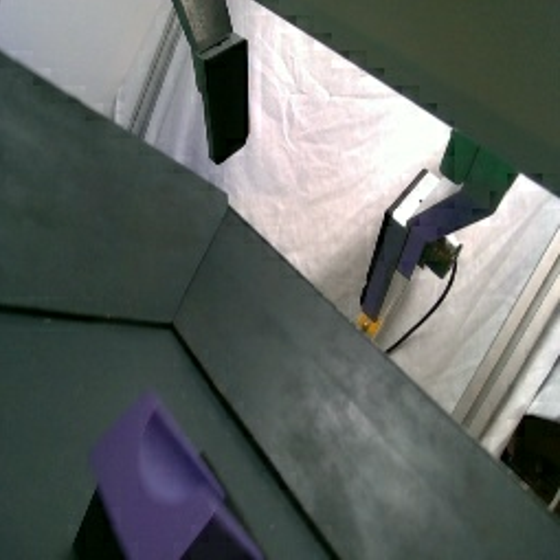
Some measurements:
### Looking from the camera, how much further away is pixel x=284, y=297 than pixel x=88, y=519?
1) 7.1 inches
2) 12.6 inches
2

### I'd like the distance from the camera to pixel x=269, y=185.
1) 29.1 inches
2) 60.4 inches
1

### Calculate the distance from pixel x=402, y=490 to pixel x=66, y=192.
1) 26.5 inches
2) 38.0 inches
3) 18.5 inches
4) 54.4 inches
3

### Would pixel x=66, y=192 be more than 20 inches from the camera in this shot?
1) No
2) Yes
1

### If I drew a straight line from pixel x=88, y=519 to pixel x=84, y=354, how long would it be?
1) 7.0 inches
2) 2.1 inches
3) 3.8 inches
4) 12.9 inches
1

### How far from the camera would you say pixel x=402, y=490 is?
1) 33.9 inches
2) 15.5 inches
2

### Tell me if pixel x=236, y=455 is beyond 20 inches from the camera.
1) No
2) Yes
1

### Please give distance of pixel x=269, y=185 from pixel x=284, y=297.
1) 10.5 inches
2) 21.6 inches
1

